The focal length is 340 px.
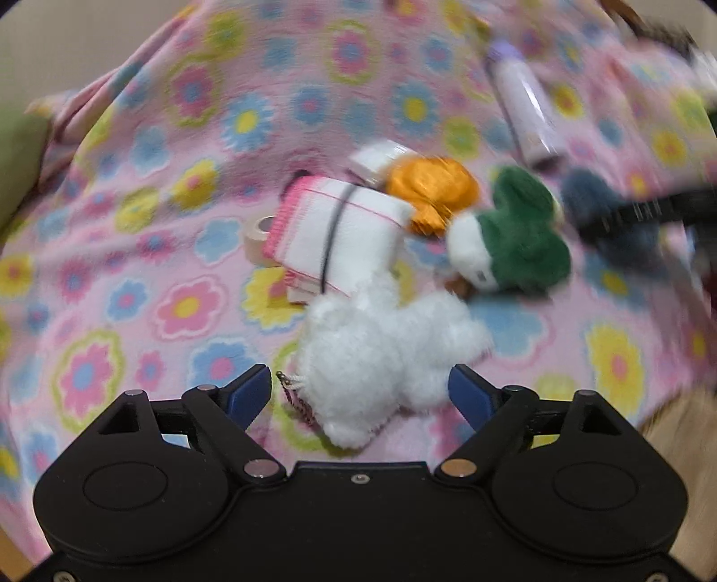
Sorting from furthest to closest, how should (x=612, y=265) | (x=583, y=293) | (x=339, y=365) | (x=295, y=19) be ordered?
(x=295, y=19) > (x=612, y=265) > (x=583, y=293) > (x=339, y=365)

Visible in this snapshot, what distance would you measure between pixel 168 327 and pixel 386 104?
31.0 cm

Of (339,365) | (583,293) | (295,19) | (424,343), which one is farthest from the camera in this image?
(295,19)

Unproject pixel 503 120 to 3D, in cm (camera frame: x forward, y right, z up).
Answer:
(35.3, 17.7, 21.7)

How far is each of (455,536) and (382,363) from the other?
0.323 feet

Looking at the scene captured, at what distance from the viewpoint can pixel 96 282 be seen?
22.4 centimetres

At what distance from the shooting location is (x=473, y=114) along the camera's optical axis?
0.35 meters

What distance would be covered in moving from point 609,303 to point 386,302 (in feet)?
0.56

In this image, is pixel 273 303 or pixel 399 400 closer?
pixel 399 400

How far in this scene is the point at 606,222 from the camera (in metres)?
0.20

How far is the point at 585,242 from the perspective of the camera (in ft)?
0.82

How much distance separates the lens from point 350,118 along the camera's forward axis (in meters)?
0.32

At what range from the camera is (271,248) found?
188mm

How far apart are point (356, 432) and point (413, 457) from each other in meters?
0.03

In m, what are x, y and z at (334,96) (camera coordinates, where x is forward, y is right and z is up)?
(0.311, -0.029, 0.208)

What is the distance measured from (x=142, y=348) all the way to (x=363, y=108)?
1.021 ft

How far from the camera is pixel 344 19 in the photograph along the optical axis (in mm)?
278

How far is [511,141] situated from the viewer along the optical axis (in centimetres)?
36.1

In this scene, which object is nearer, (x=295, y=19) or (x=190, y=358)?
(x=190, y=358)

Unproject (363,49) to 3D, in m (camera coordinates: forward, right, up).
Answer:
(0.298, 0.001, 0.267)

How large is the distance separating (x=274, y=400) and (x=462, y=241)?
0.14m

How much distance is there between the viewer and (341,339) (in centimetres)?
13.8

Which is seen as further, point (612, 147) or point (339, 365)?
point (612, 147)
